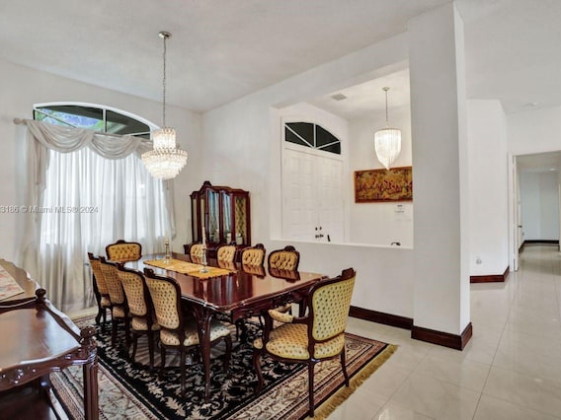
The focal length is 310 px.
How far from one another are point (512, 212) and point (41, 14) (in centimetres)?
761

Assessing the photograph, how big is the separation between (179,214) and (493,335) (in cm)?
496

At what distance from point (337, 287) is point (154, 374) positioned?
1751 millimetres

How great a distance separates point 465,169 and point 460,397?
2088 mm

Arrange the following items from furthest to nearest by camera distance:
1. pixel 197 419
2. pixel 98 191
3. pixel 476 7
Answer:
pixel 98 191, pixel 476 7, pixel 197 419

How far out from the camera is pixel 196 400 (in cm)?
222

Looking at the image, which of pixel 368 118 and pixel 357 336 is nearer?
pixel 357 336

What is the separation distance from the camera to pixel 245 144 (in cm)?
524

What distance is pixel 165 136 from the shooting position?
12.2 ft

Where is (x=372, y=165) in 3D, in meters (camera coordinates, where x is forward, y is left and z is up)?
(6.46, -1.95, 0.94)

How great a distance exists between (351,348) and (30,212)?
13.9ft

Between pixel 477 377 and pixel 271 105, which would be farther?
pixel 271 105

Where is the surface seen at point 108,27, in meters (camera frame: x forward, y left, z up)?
(3.24, 1.75, 1.87)

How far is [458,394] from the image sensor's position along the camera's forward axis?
7.15 feet

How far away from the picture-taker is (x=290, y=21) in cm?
314

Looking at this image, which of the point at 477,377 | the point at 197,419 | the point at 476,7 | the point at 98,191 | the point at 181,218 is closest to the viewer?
the point at 197,419

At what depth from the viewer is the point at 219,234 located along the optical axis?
16.5ft

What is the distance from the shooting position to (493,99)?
17.3 ft

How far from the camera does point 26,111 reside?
415cm

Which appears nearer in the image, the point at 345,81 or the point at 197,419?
the point at 197,419

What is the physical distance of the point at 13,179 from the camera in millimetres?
4033

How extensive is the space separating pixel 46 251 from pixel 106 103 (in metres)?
2.33

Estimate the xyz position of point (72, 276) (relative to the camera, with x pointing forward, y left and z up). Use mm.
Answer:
(4424, 2875, -924)
